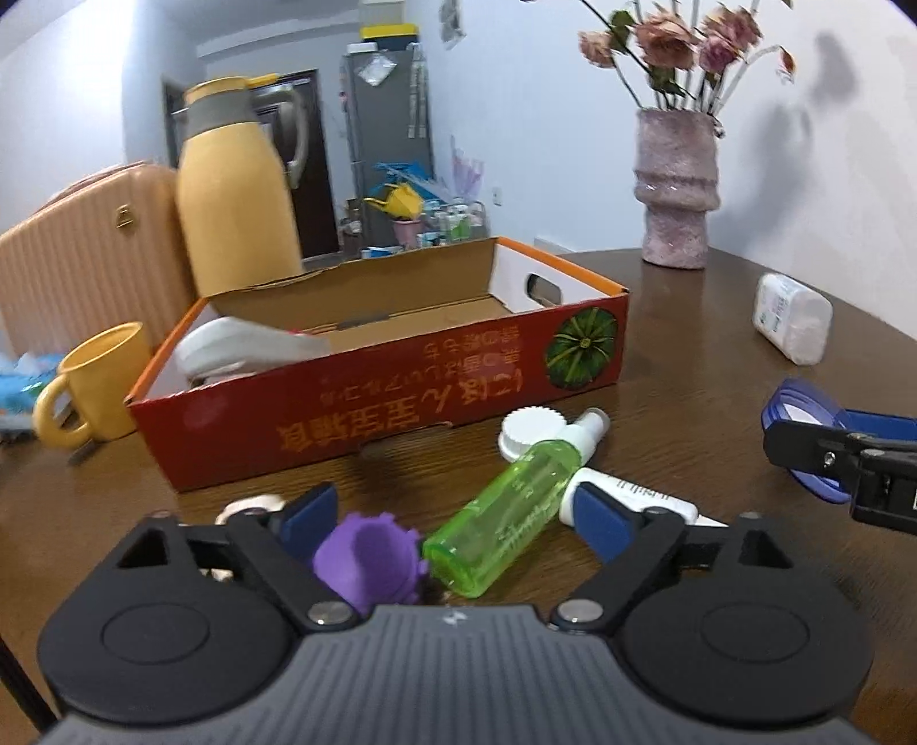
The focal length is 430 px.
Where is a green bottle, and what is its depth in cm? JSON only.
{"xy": [473, 549], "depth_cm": 16.0}
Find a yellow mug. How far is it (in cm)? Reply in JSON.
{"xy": [103, 368], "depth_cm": 26.9}
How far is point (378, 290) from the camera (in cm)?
44.4
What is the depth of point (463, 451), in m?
0.26
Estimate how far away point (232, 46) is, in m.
2.89
